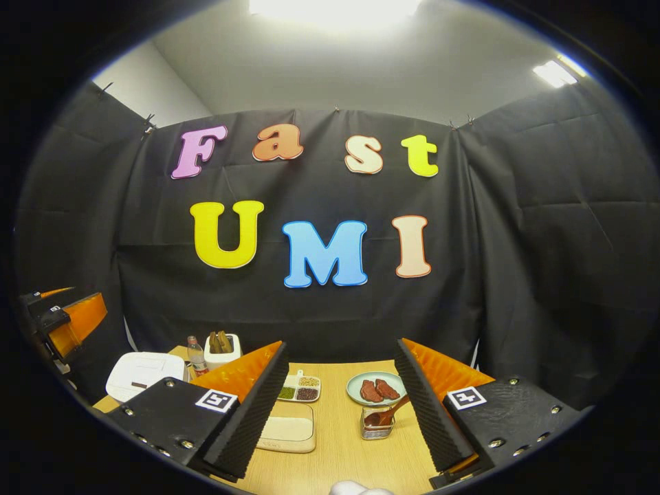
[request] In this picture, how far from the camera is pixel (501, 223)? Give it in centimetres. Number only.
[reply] 81.0
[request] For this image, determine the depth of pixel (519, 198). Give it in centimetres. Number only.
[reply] 69.9
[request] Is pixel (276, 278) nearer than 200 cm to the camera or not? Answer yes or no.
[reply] yes
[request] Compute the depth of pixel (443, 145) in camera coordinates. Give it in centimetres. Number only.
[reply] 105.2
